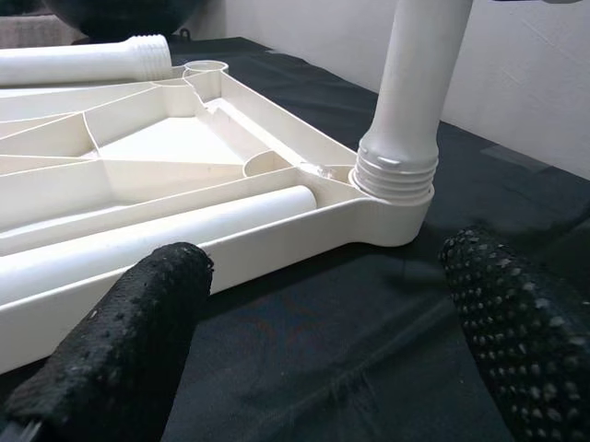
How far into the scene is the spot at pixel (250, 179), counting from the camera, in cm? 25.4
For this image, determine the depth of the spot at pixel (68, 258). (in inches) 7.1
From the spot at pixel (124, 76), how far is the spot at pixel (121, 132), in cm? 8.7
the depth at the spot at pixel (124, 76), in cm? 42.3
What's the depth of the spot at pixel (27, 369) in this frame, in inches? 6.7
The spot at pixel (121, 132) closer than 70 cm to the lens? Yes
